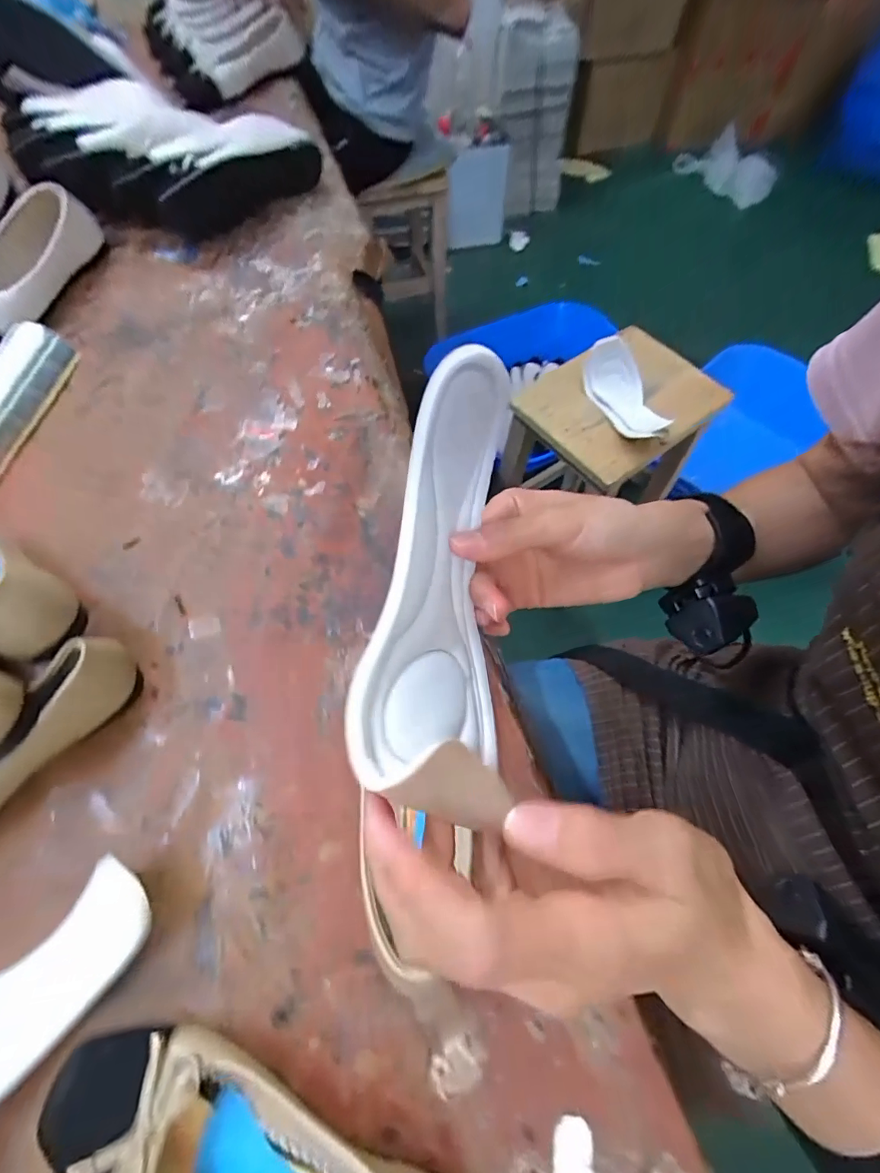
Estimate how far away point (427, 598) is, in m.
0.20
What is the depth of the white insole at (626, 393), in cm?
76.8
